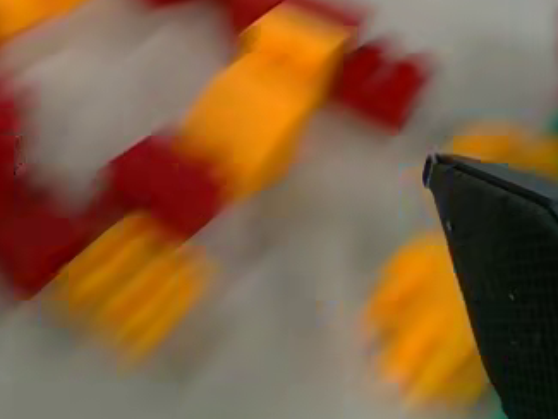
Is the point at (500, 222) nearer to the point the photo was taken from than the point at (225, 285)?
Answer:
yes
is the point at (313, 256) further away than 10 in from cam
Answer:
no
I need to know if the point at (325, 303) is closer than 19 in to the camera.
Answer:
yes
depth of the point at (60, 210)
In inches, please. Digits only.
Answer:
7.7
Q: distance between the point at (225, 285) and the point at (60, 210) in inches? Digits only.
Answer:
2.1
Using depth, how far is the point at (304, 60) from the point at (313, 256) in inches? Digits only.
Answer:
2.7
